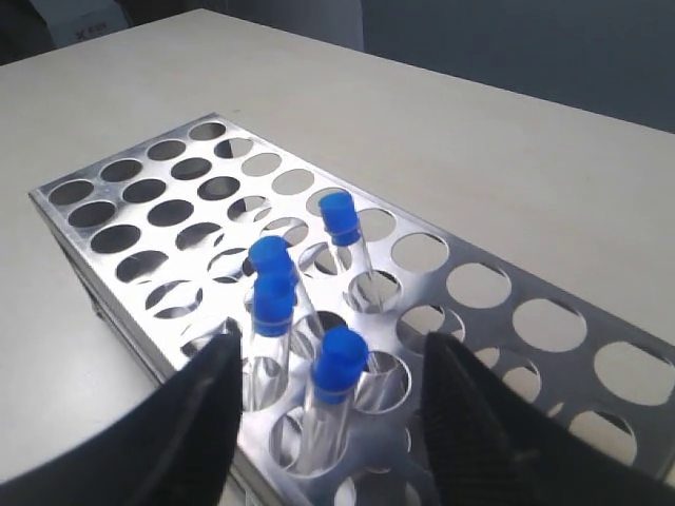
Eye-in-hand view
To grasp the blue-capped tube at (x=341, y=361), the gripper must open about 0.012 m.
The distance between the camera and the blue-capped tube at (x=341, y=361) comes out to 0.121 m.
